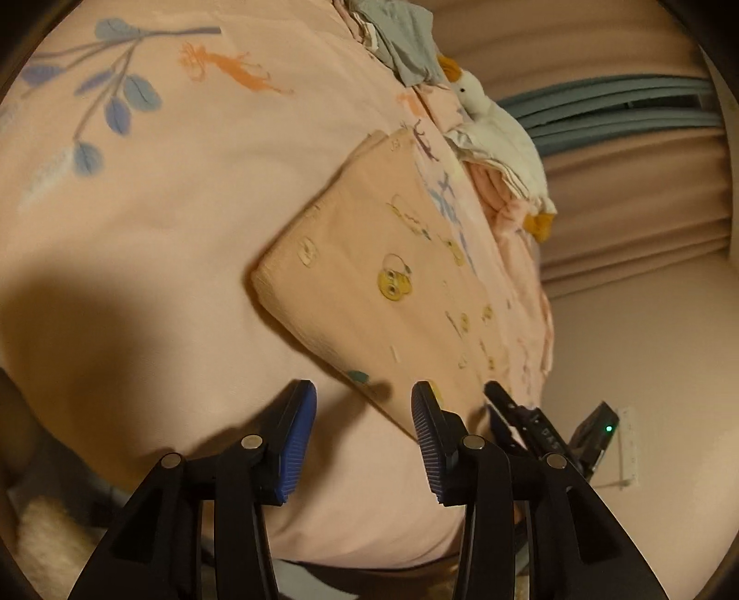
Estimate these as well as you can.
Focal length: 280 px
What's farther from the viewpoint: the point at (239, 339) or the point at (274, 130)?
The point at (274, 130) is deeper.

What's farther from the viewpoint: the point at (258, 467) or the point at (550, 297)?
The point at (550, 297) is deeper.

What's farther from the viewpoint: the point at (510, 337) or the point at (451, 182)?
The point at (510, 337) is deeper.

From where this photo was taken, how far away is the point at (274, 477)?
Somewhere near 6.5 centimeters.

